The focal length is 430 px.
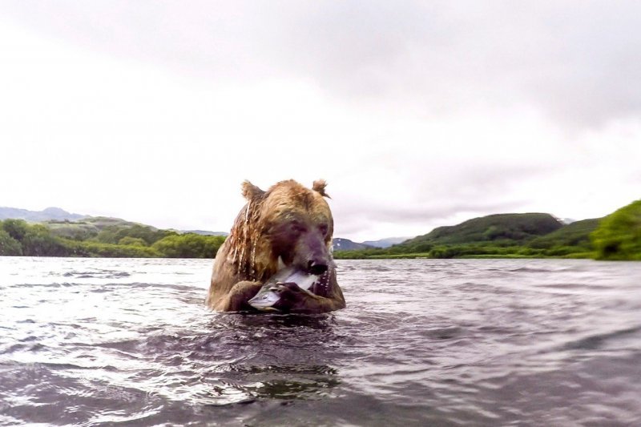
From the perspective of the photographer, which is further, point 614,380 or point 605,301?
point 605,301

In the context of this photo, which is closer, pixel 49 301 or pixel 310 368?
pixel 310 368

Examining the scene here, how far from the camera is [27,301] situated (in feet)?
33.7

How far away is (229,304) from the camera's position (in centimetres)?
798

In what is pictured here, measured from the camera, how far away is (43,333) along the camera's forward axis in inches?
246

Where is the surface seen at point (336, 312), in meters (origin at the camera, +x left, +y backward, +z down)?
(-0.31, -8.07, 1.85)

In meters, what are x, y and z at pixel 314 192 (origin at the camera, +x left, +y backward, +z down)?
(0.12, -8.62, -0.42)

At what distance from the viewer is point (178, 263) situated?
157ft

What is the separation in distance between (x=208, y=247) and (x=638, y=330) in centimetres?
6923

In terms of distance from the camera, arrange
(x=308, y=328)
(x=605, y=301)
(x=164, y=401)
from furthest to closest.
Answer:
(x=605, y=301)
(x=308, y=328)
(x=164, y=401)

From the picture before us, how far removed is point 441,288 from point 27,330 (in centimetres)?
1114

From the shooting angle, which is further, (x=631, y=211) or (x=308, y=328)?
(x=631, y=211)

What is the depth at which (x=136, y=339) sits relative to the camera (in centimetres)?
591

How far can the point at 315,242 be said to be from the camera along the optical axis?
7609 mm

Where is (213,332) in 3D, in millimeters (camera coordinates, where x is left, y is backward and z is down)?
(1546, -6203, 1726)

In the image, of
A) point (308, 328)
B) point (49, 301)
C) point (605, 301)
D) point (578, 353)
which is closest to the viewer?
point (578, 353)

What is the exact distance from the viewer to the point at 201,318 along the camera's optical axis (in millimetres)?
7691

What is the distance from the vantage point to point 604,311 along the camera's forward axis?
6633mm

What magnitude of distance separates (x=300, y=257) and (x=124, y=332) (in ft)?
9.83

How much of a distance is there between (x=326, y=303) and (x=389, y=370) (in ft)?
12.2

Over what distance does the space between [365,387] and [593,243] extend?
37.2 m

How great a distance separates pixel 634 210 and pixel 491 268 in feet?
48.0

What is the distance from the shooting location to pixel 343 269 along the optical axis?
34031mm
